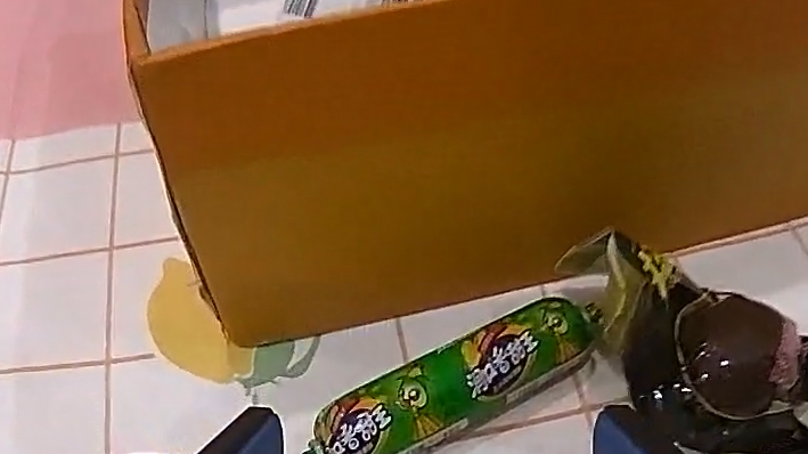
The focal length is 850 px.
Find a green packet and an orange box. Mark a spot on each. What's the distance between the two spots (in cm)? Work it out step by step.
Green packet: pixel (473, 379), depth ≈ 22.6 cm
Orange box: pixel (352, 168), depth ≈ 21.4 cm
Gap in the image plane ≈ 6.4 cm
Depth gap = 22.6 − 21.4 = 1.2 cm
Total distance = √(gap in the image plane² + depth gap²) = √(6.4² + 1.2²) = 6.5 cm
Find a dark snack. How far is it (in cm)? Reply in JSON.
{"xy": [719, 374], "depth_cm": 21.5}
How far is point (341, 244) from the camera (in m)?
0.234
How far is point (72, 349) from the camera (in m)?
0.259
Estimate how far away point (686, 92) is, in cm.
22.4
